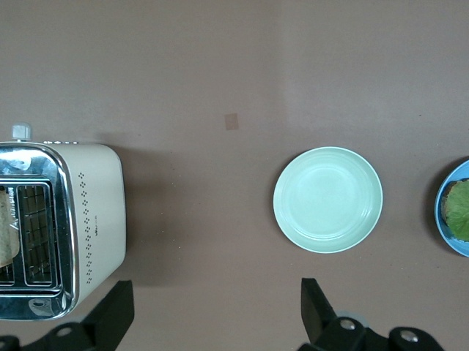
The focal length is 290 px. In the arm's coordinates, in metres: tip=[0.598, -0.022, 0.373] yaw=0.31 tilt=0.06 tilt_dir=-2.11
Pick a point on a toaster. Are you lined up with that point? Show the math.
Toaster: pixel (62, 201)
Spot straight below the gripper: (240, 185)
Gap right in the image ≈ -0.227 m
Gap up in the image ≈ 0.010 m (measured in the arm's xy plane; from this camera angle, the point appears below the landing spot)
Image right, in the arm's axes = (cos(yaw), sin(yaw)) = (cos(0.31), sin(0.31)) = (0.952, 0.305)
Image up, in the arm's axes = (-sin(yaw), cos(yaw)) = (-0.305, 0.952)
Move = gap right * image right + gap up * image up = -0.227 * (0.952, 0.305) + 0.010 * (-0.305, 0.952) = (-0.219, -0.060) m
Target = tip + move = (0.598, -0.022) + (-0.219, -0.060) = (0.379, -0.082) m
Distance to move = sqrt((-0.219)^2 + (-0.060)^2) = 0.227 m
Lined up (within 0.02 m)? 0.227 >= 0.02, so no
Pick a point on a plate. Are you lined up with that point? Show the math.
Plate: pixel (327, 193)
Spot straight below the gripper: (240, 185)
Gap right in the image ≈ 0.164 m
Gap up in the image ≈ -0.017 m
Image right, in the arm's axes = (cos(yaw), sin(yaw)) = (cos(0.31), sin(0.31)) = (0.952, 0.305)
Image up, in the arm's axes = (-sin(yaw), cos(yaw)) = (-0.305, 0.952)
Move = gap right * image right + gap up * image up = 0.164 * (0.952, 0.305) + (-0.017) * (-0.305, 0.952) = (0.161, 0.034) m
Target = tip + move = (0.598, -0.022) + (0.161, 0.034) = (0.759, 0.012) m
Distance to move = sqrt(0.161^2 + 0.034^2) = 0.165 m
Lined up (within 0.02 m)? 0.165 >= 0.02, so no
